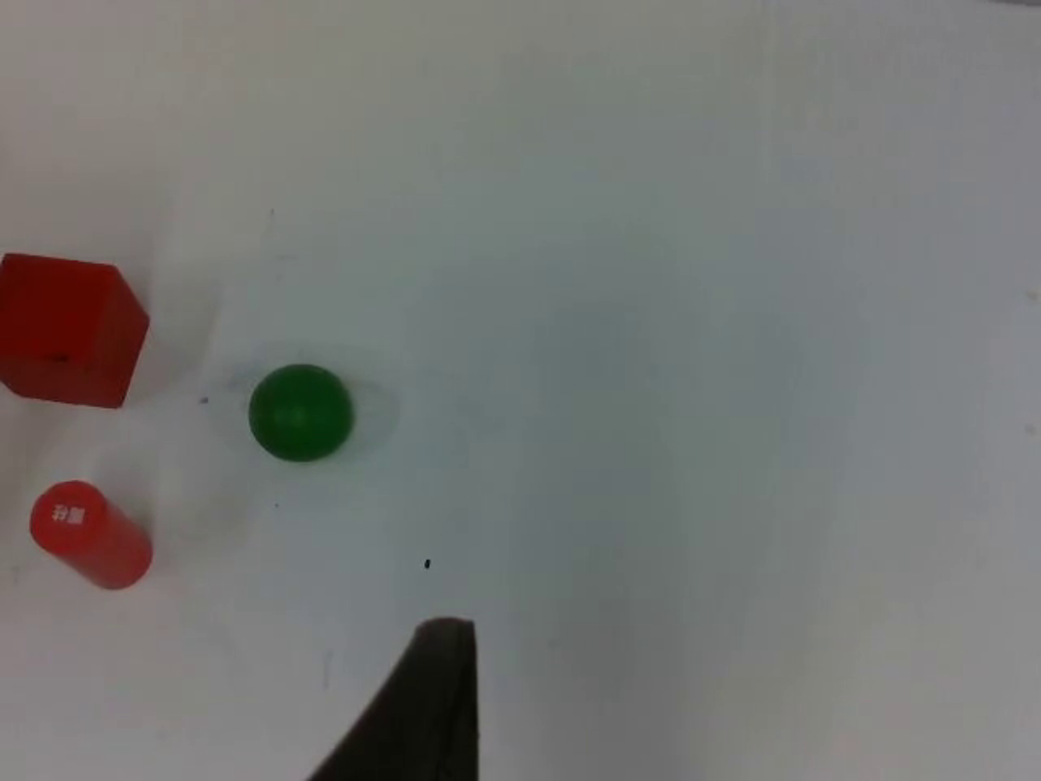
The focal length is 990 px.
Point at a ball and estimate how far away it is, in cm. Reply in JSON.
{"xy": [300, 412], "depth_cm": 41.6}
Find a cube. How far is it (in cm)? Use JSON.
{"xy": [67, 329], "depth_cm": 41.4}
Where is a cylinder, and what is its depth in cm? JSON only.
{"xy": [90, 532], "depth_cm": 37.0}
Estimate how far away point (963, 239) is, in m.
0.511
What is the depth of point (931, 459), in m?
0.459
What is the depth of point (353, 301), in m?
0.482
